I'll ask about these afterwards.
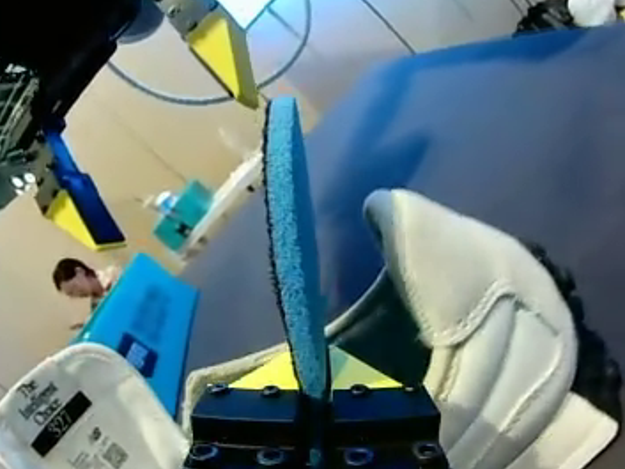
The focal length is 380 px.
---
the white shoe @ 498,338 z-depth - 8.2 cm
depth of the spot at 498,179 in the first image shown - 25.7 cm
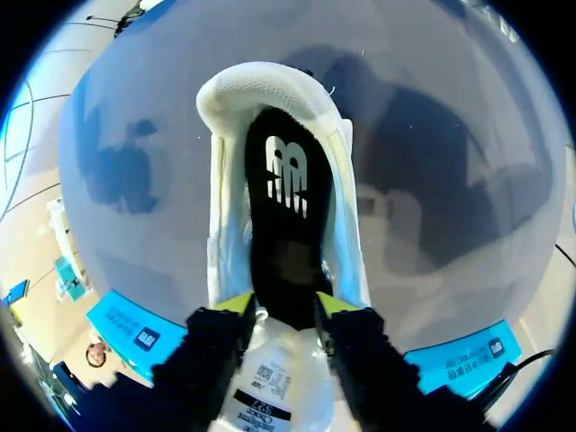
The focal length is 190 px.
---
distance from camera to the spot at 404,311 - 20.3 cm
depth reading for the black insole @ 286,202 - 13.9 cm
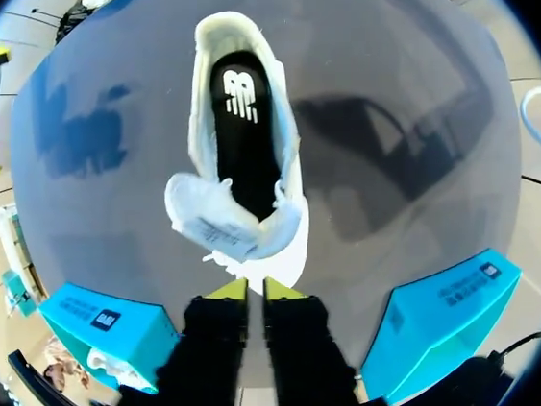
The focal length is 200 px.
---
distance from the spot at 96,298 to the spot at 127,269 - 15.5 cm
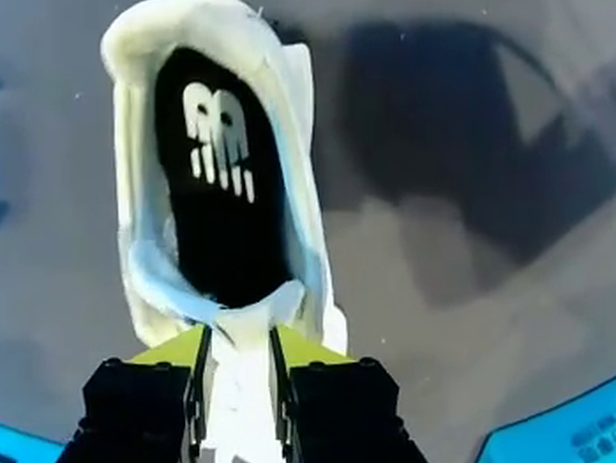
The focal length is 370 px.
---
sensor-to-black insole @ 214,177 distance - 17.9 cm
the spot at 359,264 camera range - 23.9 cm
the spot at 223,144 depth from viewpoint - 17.3 cm
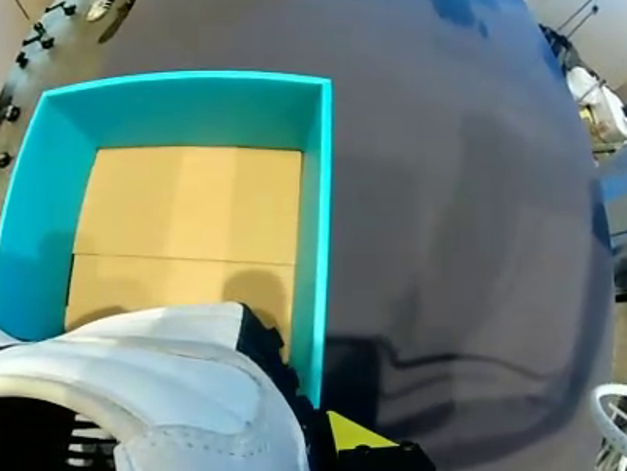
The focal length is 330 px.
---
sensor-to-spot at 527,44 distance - 60.8 cm
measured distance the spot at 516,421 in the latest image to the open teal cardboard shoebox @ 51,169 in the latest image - 69.2 cm
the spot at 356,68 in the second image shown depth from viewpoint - 12.2 cm
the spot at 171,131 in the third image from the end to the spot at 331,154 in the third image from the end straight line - 20.2 cm
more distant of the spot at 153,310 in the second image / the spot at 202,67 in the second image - the spot at 153,310 in the second image
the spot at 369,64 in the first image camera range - 196.4 cm
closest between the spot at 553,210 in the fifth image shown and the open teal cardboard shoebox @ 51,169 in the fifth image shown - the open teal cardboard shoebox @ 51,169 in the fifth image shown
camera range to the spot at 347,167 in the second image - 7.9 cm
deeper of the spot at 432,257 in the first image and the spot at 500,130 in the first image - the spot at 500,130 in the first image
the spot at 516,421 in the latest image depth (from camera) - 37.4 cm
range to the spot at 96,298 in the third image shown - 28.4 cm
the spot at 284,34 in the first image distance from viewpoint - 187.6 cm
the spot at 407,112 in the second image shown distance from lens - 12.7 cm
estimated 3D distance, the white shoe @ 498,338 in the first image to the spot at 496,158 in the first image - 23.5 cm
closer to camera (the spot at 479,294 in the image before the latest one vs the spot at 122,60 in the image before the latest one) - the spot at 122,60 in the image before the latest one
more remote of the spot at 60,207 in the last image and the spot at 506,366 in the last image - the spot at 506,366 in the last image
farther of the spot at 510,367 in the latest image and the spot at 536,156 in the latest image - the spot at 536,156 in the latest image
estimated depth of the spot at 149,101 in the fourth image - 13.2 cm
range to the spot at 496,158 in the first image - 27.4 cm
